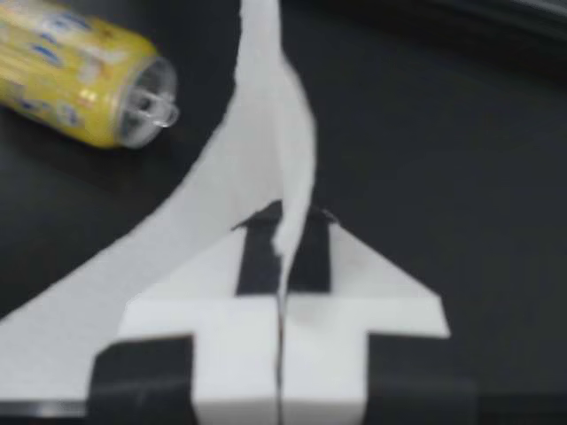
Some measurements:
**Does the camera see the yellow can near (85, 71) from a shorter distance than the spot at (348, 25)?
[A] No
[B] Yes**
[B]

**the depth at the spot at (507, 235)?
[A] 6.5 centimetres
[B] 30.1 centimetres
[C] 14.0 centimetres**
[B]

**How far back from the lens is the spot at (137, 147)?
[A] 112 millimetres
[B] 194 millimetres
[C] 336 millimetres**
[C]

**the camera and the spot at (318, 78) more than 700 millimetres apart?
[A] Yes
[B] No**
[B]

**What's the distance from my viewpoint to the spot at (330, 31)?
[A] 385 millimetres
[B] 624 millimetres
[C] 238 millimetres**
[A]

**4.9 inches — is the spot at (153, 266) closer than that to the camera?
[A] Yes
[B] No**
[B]

